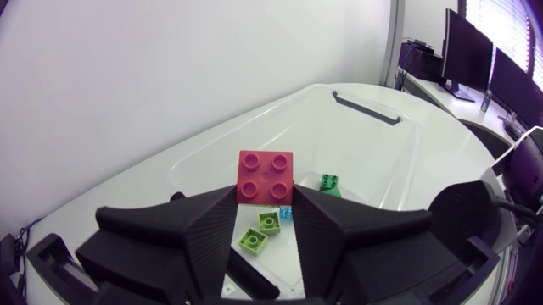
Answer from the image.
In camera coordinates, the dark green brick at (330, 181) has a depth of 335 mm.
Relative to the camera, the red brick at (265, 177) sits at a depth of 104 mm.
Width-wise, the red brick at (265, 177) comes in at 30 mm.
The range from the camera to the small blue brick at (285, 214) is 297 mm.
